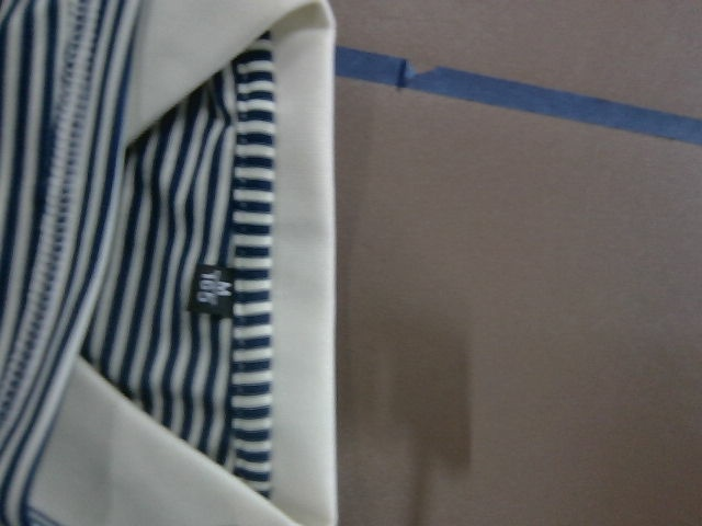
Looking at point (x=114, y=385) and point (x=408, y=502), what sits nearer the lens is point (x=114, y=385).
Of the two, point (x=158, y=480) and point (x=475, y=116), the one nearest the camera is point (x=158, y=480).
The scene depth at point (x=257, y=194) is 15 cm.
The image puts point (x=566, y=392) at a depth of 19 cm.
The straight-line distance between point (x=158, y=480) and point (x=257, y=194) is 9 cm.
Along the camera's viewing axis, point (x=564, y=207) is 19 cm out.
